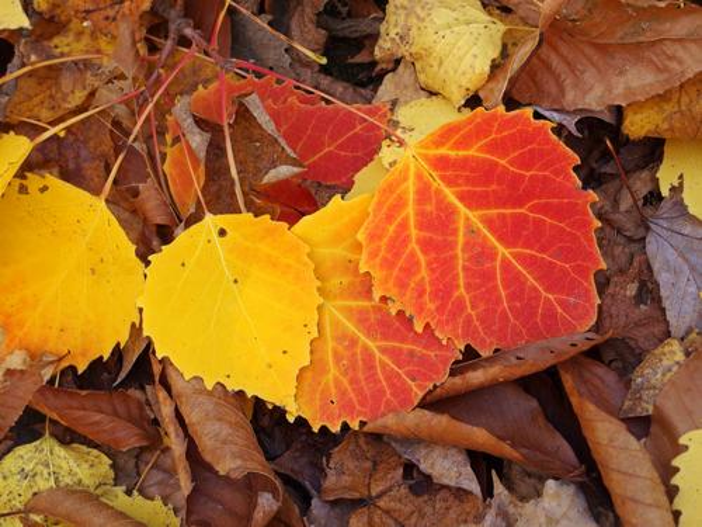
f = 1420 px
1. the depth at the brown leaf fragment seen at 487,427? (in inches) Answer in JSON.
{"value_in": 16.1}
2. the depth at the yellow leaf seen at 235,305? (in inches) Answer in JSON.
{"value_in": 16.0}
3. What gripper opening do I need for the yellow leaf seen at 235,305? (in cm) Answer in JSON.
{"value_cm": 5.1}
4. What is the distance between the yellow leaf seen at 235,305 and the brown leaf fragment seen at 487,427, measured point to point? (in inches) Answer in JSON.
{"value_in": 3.2}
